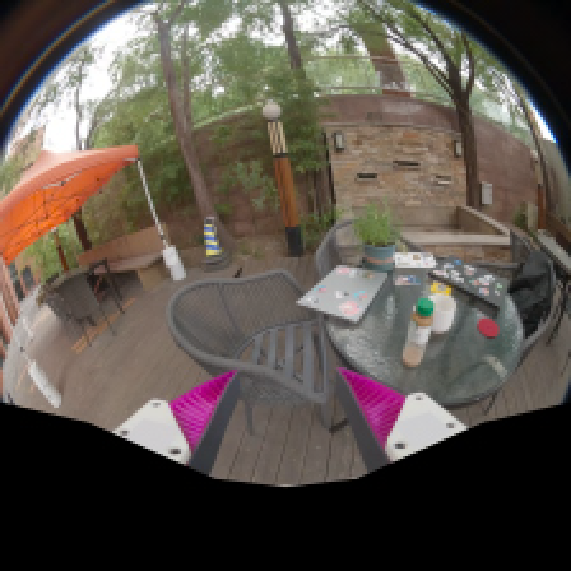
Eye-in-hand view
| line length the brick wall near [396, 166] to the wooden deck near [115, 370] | 15.1 feet |
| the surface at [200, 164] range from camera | 9.5 feet |
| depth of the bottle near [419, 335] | 1.3 feet |
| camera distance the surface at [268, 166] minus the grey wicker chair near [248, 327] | 5.8 feet |
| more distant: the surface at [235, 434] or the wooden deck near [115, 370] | The wooden deck near [115, 370] |
